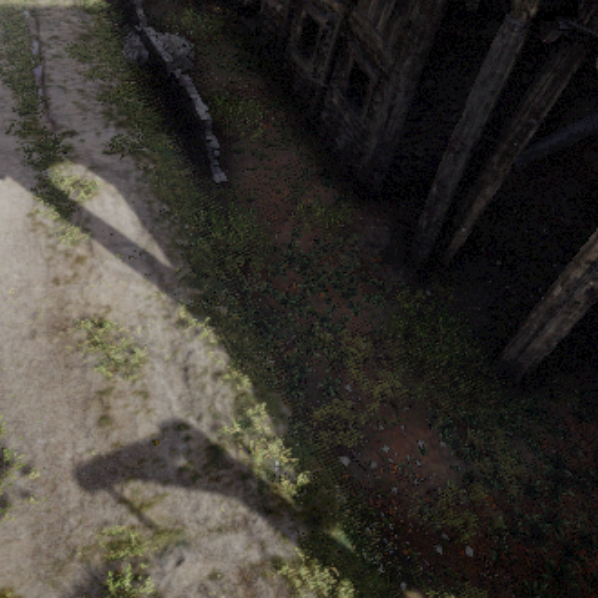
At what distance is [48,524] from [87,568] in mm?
665

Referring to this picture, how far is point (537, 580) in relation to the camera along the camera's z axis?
27.1 ft

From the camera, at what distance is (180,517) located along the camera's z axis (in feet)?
24.3

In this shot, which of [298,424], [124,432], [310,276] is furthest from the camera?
[310,276]

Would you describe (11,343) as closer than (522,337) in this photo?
Yes

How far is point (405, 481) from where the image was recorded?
865 centimetres

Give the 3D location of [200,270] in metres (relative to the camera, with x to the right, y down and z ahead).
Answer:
(-1.71, -0.52, 9.78)

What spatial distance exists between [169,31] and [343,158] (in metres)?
6.79

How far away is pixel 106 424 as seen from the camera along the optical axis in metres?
7.83

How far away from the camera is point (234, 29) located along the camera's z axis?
52.7ft

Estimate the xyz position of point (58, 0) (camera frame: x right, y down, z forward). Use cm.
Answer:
(-678, -837, 1452)

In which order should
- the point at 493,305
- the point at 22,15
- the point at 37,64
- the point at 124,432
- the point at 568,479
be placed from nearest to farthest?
the point at 124,432
the point at 568,479
the point at 493,305
the point at 37,64
the point at 22,15

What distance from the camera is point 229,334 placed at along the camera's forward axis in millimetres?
9219

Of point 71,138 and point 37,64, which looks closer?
point 71,138

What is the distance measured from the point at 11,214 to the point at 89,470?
4.71 metres

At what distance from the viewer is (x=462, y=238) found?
1088 centimetres

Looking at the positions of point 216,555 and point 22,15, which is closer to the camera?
point 216,555

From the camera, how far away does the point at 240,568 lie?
23.7 ft

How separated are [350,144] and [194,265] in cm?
491

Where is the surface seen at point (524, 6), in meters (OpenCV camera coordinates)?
(3.31, -4.34, 8.29)

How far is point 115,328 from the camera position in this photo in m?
8.70

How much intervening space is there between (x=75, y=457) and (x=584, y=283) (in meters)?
7.22

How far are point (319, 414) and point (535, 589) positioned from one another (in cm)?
319
